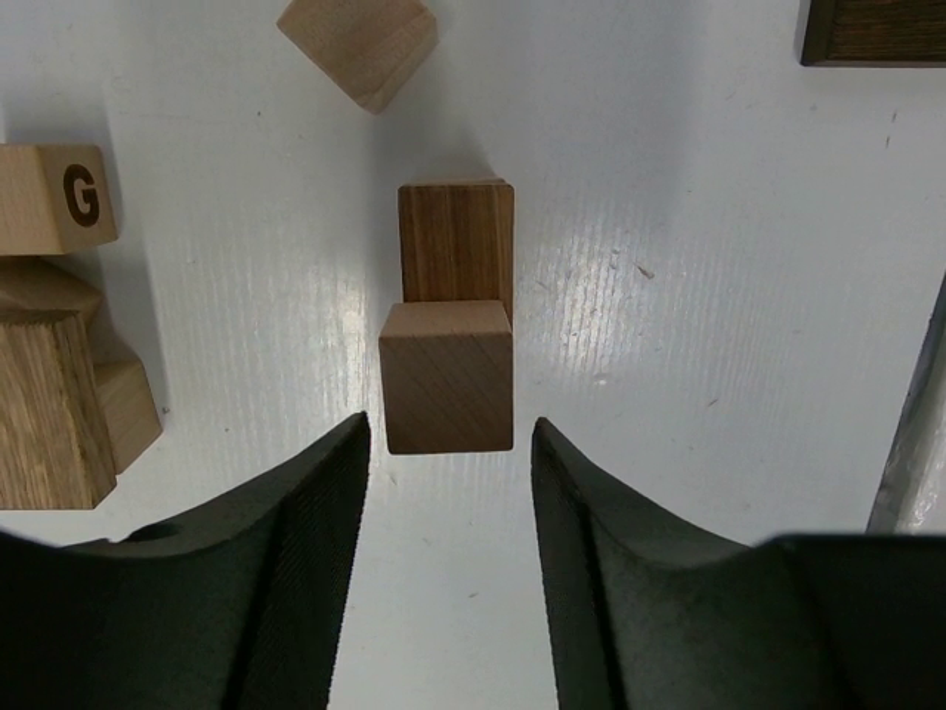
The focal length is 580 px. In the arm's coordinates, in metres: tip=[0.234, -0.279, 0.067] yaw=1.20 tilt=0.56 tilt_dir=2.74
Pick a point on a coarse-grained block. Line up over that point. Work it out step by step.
Coarse-grained block: pixel (52, 407)
Where the gripper would land: (447, 427)
Offset right in the picture ≈ -0.113 m
Offset up in the picture ≈ -0.001 m
Picture right, in the arm's axes = (cos(yaw), sin(yaw)) = (cos(1.20), sin(1.20)) = (0.362, 0.932)
Picture up, in the arm's axes = (-sin(yaw), cos(yaw)) = (-0.932, 0.362)
Move = offset right × picture right + offset up × picture up = -0.113 × (0.362, 0.932) + (-0.001) × (-0.932, 0.362) = (-0.040, -0.106) m
New position = tip + move = (0.234, -0.279) + (-0.040, -0.106) = (0.194, -0.385) m
Length of the move = √((-0.040)² + (-0.106)²) = 0.113 m
Already lined up (within 0.02 m)? 0.113 ≥ 0.02, so no
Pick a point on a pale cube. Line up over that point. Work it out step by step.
Pale cube: pixel (447, 377)
Where the gripper would land: (447, 427)
Offset right in the picture ≈ 0.000 m
Offset up in the picture ≈ 0.018 m
Picture right, in the arm's axes = (cos(yaw), sin(yaw)) = (cos(1.20), sin(1.20)) = (0.362, 0.932)
Picture up, in the arm's axes = (-sin(yaw), cos(yaw)) = (-0.932, 0.362)
Move = offset right × picture right + offset up × picture up = 0.000 × (0.362, 0.932) + 0.018 × (-0.932, 0.362) = (-0.017, 0.007) m
New position = tip + move = (0.234, -0.279) + (-0.017, 0.007) = (0.217, -0.272) m
Length of the move = √((-0.017)² + 0.007²) = 0.018 m
Already lined up (within 0.02 m)? 0.018 < 0.02, so yes
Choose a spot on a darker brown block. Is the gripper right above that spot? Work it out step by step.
Darker brown block: pixel (456, 238)
Where the gripper would land: (447, 427)
Offset right in the picture ≈ 0.002 m
Offset up in the picture ≈ 0.046 m
Picture right, in the arm's axes = (cos(yaw), sin(yaw)) = (cos(1.20), sin(1.20)) = (0.362, 0.932)
Picture up, in the arm's axes = (-sin(yaw), cos(yaw)) = (-0.932, 0.362)
Move = offset right × picture right + offset up × picture up = 0.002 × (0.362, 0.932) + 0.046 × (-0.932, 0.362) = (-0.042, 0.019) m
New position = tip + move = (0.234, -0.279) + (-0.042, 0.019) = (0.192, -0.260) m
Length of the move = √((-0.042)² + 0.019²) = 0.046 m
Lined up (within 0.02 m)? 0.046 ≥ 0.02, so no
